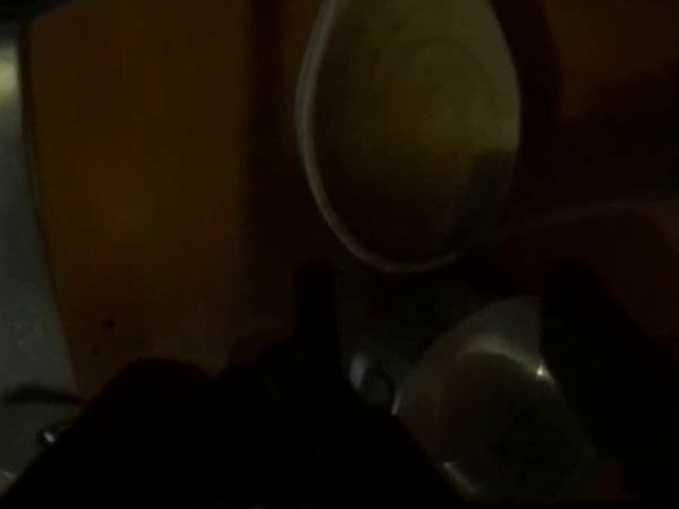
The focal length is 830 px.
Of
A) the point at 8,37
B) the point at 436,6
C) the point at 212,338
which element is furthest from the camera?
the point at 212,338

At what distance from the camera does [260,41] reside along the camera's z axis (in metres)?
0.197

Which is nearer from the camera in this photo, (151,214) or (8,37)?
(8,37)

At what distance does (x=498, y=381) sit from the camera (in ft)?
0.724

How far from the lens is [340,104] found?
198mm

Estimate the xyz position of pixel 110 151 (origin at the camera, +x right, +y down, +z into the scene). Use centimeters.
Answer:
(-5.5, -2.5, 19.7)

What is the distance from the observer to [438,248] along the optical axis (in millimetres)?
211

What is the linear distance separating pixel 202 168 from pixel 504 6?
86mm

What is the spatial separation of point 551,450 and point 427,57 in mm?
107

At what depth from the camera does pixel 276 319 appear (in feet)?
0.712

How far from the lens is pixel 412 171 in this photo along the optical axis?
8.13 inches

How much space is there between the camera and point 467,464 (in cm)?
22.0

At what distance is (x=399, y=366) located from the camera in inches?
7.75

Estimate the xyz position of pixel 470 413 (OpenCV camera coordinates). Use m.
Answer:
(0.034, 0.041, 0.221)

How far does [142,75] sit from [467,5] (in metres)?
0.079

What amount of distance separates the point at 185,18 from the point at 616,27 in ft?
0.359
